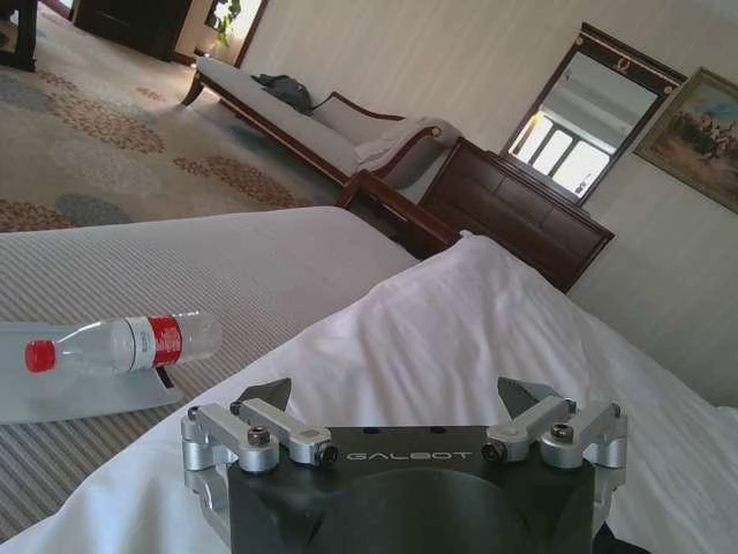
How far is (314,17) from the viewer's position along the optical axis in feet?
11.878

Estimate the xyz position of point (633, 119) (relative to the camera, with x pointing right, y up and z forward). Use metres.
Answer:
(1.728, 1.078, 2.981)

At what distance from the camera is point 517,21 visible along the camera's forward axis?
3.146m

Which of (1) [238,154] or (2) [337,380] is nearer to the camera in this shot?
(2) [337,380]

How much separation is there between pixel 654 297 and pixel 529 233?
106.6cm

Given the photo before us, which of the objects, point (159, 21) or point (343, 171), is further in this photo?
point (159, 21)

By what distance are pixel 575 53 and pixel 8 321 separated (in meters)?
3.459

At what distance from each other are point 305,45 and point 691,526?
3.947 meters

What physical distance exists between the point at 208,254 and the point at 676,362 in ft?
11.256

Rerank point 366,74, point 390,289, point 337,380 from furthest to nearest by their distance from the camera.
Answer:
1. point 366,74
2. point 390,289
3. point 337,380

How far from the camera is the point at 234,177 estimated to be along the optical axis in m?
2.667

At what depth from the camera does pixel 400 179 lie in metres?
3.110

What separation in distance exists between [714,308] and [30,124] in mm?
4002

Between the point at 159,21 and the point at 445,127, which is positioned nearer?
the point at 445,127

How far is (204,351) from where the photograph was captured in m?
0.576

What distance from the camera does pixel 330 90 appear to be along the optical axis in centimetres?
368.7

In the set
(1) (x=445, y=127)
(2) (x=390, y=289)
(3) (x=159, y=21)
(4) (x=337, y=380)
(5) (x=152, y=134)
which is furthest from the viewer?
(3) (x=159, y=21)

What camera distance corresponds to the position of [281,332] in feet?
2.577

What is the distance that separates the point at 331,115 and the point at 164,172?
1.758m

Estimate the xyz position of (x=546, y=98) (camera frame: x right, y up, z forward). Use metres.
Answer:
(1.206, 1.276, 3.135)

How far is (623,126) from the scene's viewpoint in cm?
301.0

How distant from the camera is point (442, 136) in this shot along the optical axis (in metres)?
2.782

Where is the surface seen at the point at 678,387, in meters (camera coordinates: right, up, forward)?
(0.900, -0.306, 1.324)
